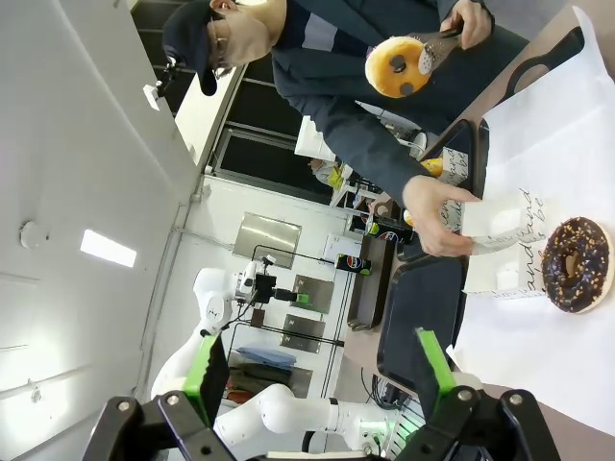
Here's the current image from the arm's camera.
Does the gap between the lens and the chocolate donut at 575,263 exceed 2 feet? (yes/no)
No.
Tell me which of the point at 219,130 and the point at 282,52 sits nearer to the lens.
The point at 282,52.
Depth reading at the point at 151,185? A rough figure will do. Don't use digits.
Nine feet.
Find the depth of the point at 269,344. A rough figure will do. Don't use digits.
Twelve feet.
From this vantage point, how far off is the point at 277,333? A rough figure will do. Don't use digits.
Twelve feet.
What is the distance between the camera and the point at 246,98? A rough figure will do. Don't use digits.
Thirteen feet.
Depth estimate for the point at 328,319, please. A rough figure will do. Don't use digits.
Thirteen feet.
